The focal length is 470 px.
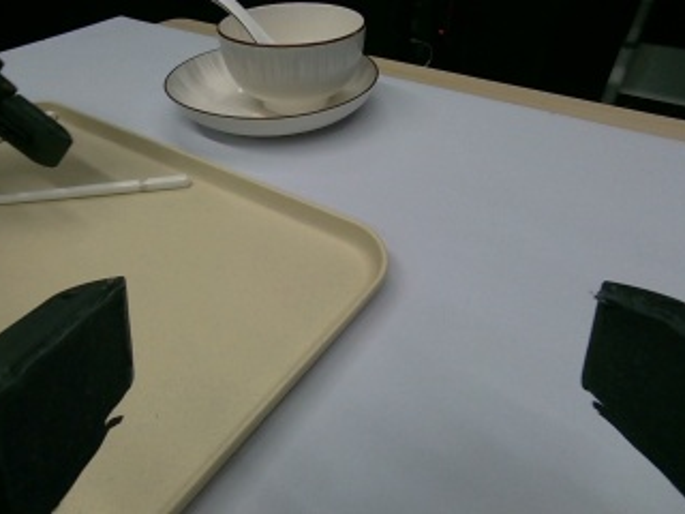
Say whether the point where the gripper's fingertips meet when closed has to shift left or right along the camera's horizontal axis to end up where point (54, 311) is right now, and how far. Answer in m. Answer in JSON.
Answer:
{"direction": "left", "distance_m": 0.047}

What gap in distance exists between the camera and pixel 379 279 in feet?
0.774

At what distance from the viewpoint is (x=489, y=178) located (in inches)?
12.78

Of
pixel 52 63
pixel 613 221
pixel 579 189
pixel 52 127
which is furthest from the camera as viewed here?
pixel 52 63

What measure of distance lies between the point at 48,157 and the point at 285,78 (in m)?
0.171

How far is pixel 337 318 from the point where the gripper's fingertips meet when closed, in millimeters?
107

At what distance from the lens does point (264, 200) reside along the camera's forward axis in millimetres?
293

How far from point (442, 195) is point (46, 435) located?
0.278 metres

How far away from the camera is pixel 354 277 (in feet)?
0.817

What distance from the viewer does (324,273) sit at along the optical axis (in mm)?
252

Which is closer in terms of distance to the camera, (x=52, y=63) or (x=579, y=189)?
(x=579, y=189)

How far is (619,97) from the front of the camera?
1493mm

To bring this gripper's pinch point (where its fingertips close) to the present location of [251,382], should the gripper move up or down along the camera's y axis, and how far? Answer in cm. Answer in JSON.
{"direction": "down", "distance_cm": 4.7}

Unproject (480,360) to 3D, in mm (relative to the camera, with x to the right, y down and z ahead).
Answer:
(62, 47, 215)

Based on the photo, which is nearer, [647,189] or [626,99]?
[647,189]

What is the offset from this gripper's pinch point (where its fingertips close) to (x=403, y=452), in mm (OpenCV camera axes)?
(23, 68, 70)

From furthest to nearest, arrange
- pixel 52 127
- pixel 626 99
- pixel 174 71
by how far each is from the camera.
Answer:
1. pixel 626 99
2. pixel 174 71
3. pixel 52 127

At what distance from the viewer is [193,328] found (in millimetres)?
223

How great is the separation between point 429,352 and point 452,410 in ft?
0.098

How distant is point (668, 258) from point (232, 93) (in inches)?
13.60

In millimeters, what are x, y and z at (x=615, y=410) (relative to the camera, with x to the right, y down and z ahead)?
(49, 28, 87)

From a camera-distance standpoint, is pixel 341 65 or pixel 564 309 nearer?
pixel 564 309

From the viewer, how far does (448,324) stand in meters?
0.230

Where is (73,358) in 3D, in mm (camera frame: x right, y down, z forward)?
(-41, 15, 67)

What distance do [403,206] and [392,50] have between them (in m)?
1.567

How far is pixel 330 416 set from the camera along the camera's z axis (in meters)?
0.194

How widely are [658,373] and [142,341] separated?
0.204 metres
